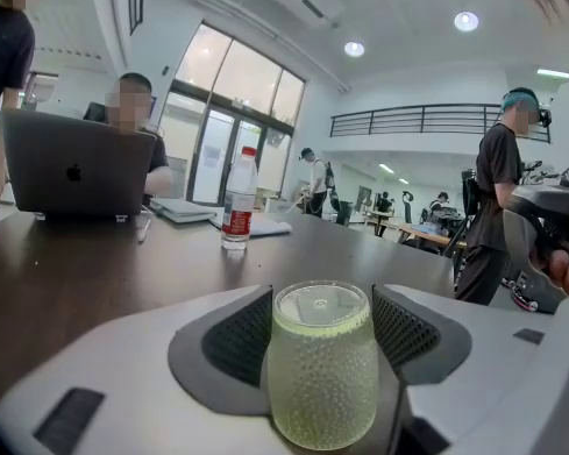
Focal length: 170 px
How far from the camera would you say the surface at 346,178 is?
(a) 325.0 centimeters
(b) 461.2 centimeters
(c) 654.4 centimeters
c
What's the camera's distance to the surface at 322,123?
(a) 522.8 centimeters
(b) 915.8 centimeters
a
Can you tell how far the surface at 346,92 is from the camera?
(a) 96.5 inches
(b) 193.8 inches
b
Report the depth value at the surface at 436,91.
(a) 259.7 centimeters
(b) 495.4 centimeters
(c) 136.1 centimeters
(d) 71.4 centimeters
a
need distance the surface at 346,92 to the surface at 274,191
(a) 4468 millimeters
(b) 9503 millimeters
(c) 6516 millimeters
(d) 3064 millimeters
a
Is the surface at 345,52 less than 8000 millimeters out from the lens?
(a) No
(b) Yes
b
